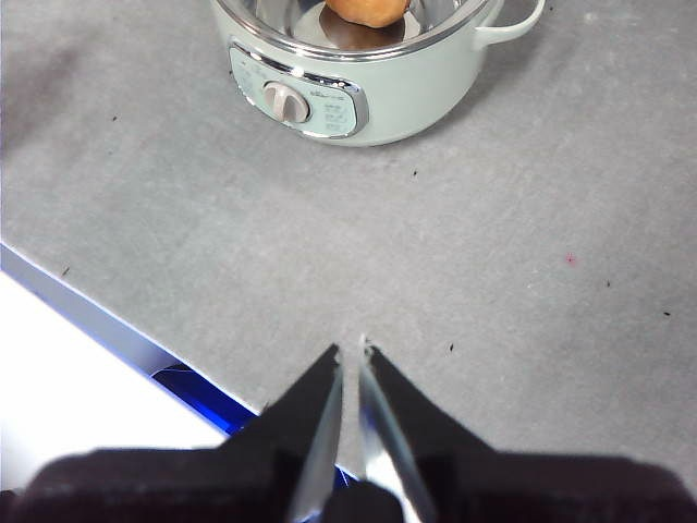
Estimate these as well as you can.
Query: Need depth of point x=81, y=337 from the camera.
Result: Approx. 43.2 centimeters.
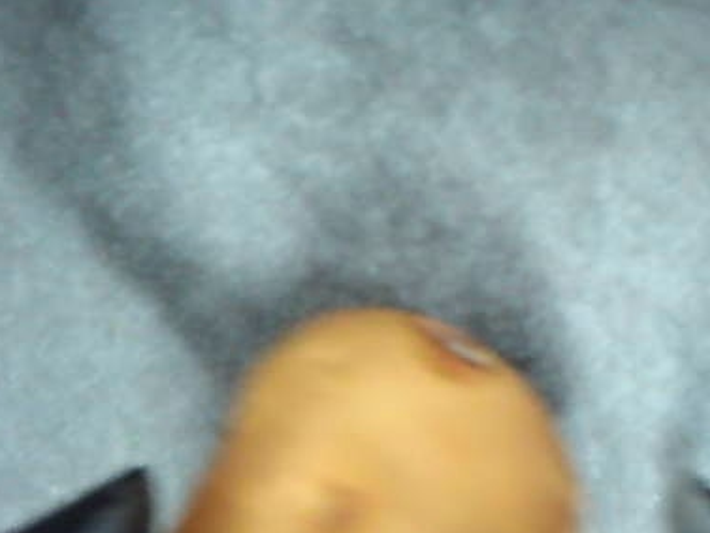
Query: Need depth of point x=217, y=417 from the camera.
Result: Approx. 16.1 centimeters.
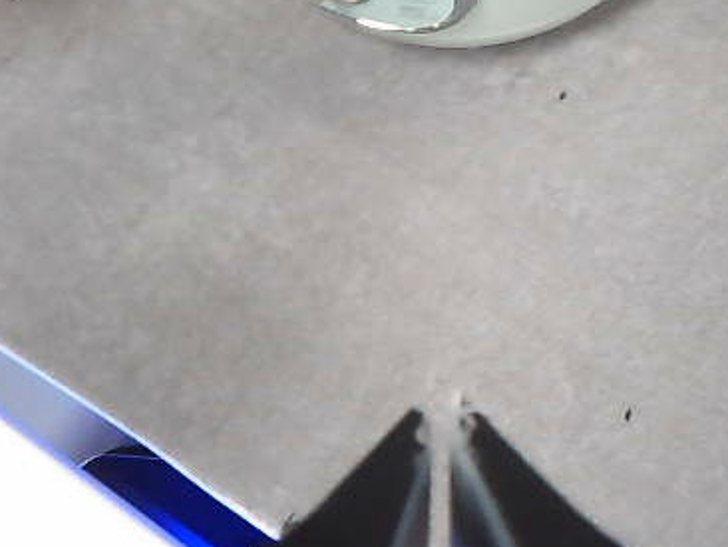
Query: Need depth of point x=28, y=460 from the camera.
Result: Approx. 44.3 centimeters.
